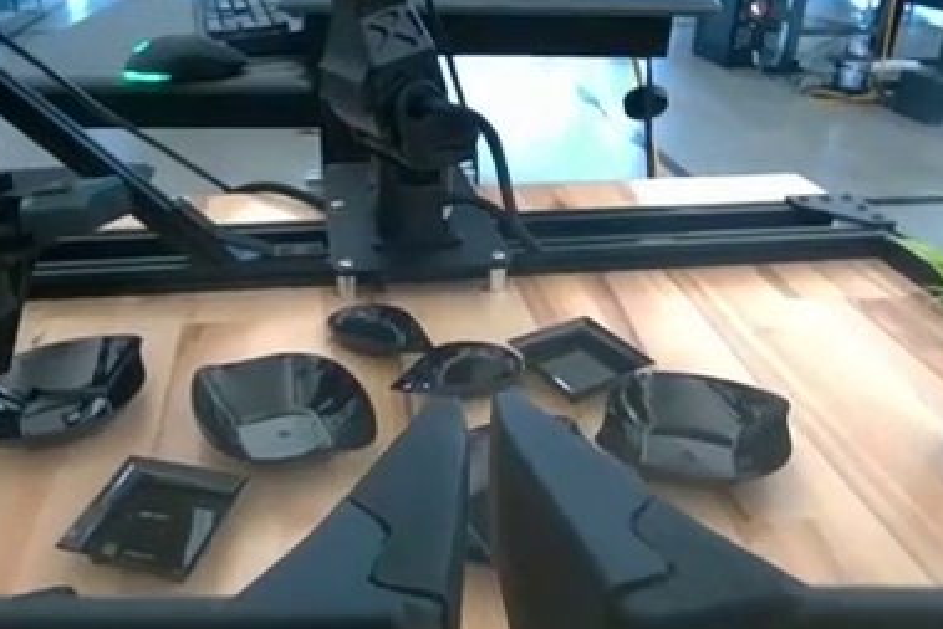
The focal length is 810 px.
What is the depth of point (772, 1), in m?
4.489
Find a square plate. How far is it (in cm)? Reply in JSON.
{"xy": [578, 356], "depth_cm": 47.9}
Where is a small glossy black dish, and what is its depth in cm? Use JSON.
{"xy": [279, 406], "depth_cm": 42.3}
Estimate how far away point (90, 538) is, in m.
0.350
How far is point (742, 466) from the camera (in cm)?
38.1
